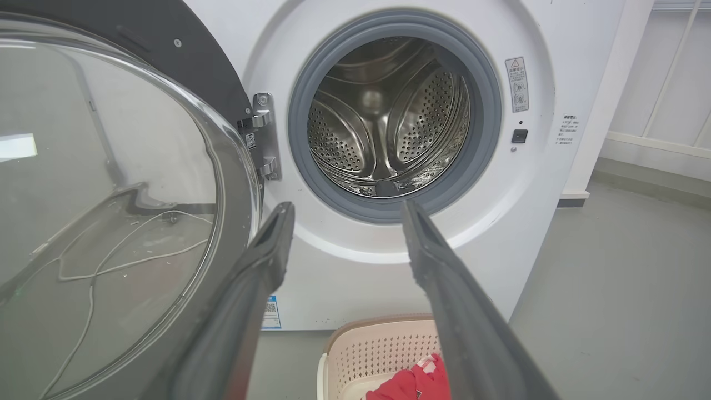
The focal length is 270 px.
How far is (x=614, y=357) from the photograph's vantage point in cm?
59.1

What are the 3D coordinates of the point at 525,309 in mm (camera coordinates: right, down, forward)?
(460, 314, 719)

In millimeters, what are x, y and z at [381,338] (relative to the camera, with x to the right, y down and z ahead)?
(56, 286, 535)

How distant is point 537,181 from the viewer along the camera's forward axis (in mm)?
464

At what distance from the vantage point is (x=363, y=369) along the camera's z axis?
550 mm

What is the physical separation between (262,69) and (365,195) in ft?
0.906

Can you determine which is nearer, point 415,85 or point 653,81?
point 415,85

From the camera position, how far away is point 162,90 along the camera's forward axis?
240 mm

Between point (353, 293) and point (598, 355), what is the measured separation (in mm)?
587

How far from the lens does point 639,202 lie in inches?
48.22

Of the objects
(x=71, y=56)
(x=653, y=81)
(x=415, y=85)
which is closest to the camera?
(x=71, y=56)

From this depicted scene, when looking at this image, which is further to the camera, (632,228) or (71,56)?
(632,228)

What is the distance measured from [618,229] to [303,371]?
4.115 feet

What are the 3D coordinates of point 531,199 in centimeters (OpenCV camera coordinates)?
(31.6, 1.3, 48.1)

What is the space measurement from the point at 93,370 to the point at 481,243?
572 millimetres

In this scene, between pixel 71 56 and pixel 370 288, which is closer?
pixel 71 56

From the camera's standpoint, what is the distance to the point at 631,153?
4.959 feet

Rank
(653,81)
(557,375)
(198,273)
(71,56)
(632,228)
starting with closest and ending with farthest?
1. (71,56)
2. (198,273)
3. (557,375)
4. (632,228)
5. (653,81)

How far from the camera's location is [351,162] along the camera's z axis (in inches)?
33.89

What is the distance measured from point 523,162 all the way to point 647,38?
1.617 m

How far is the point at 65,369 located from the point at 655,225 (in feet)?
5.591

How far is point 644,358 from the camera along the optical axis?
58.1cm

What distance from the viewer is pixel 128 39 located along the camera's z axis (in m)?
0.227
